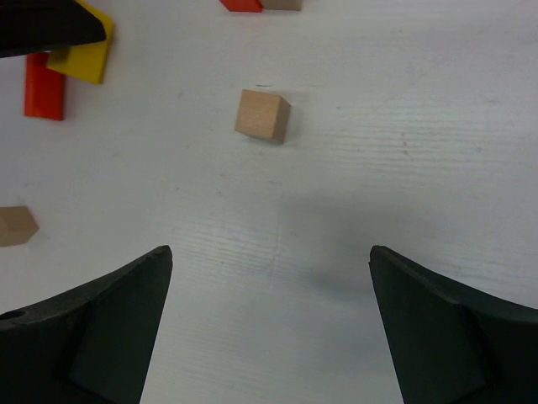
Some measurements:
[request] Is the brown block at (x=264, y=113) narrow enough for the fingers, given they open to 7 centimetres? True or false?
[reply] True.
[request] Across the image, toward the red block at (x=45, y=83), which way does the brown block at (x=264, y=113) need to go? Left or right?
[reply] left
